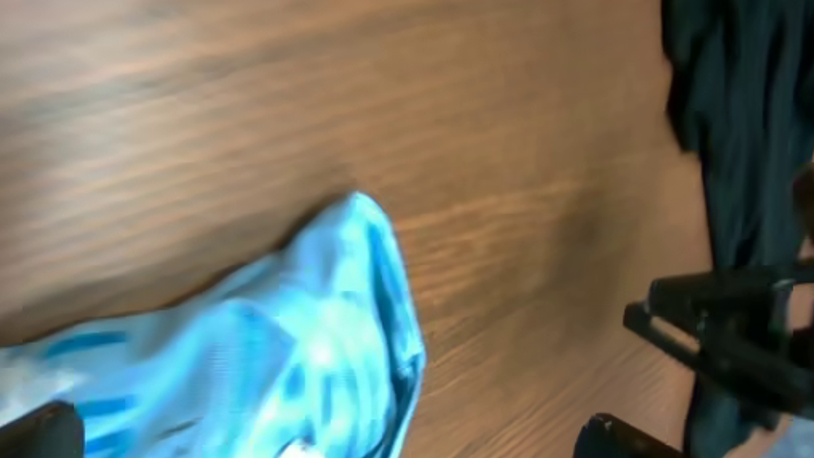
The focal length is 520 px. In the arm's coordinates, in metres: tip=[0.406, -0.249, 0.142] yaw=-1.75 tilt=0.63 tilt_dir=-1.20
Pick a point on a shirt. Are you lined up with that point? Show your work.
Shirt: pixel (252, 381)
Where the gripper would land if lowered vertically: (144, 283)
Gap right in the image ≈ 0.033 m
Gap up in the image ≈ -0.038 m
Image right, in the arm's axes = (cos(yaw), sin(yaw)) = (cos(-1.75), sin(-1.75)) = (-0.178, -0.984)
Image up, in the arm's axes = (-sin(yaw), cos(yaw)) = (0.984, -0.178)
Move = gap right * image right + gap up * image up = 0.033 * (-0.178, -0.984) + (-0.038) * (0.984, -0.178) = (-0.043, -0.026) m
Goal = tip + move = (0.406, -0.249) + (-0.043, -0.026) = (0.363, -0.275) m
Length of the move = sqrt((-0.043)^2 + (-0.026)^2) = 0.050 m
Lined up (within 0.02 m)? 0.050 >= 0.02, so no
